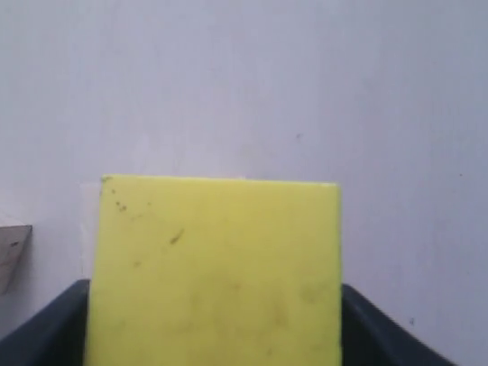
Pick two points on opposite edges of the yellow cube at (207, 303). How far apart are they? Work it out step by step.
Actual size ≈ 5.7 cm
Endpoints: (89, 303), (340, 303)
Size in pixels = 340 - 89 = 251 px
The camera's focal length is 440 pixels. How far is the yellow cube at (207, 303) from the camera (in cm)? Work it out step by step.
Depth = focal length * actual size / size in pixels = 440 * 5.7 / 251 = 10.0 cm
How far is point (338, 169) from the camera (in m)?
0.276
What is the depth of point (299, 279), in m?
0.105
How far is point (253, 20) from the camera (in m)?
0.285
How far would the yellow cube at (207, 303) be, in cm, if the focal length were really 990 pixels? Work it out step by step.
Depth = focal length * actual size / size in pixels = 990 * 5.7 / 251 = 22.5 cm
